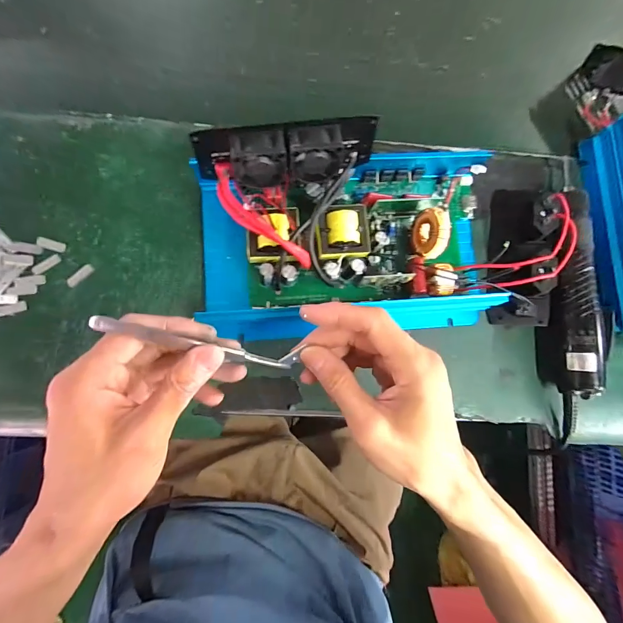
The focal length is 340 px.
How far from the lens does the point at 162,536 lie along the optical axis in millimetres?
350

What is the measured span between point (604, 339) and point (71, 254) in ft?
1.652

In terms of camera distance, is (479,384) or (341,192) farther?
(479,384)

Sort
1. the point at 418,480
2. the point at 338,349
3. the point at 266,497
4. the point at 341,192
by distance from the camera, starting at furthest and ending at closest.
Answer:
the point at 266,497
the point at 341,192
the point at 338,349
the point at 418,480

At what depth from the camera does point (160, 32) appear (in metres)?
0.923

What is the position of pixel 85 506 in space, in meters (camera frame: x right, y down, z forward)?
(-0.115, 0.099, 0.174)

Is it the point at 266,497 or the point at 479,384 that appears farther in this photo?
the point at 266,497

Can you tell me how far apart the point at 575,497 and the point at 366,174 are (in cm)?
111.8

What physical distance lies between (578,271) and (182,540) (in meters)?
0.474

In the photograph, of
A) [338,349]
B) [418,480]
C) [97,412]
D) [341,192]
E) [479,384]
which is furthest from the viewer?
[479,384]

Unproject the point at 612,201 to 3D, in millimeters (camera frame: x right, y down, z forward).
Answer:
(314, -115, 359)

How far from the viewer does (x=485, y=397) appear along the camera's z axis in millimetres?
343

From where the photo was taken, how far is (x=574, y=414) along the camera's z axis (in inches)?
12.93

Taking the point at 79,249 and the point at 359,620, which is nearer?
the point at 79,249

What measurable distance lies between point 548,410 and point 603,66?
1.208ft

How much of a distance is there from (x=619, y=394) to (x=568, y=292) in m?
0.126

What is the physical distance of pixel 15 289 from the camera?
315mm

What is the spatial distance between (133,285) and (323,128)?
0.722 feet

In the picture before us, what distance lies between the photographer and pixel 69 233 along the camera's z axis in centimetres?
32.7

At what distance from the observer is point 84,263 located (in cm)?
32.5

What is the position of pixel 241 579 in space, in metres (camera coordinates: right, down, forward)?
(-0.068, 0.259, 0.333)

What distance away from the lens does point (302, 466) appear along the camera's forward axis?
0.432m

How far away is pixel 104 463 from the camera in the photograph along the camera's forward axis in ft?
0.580
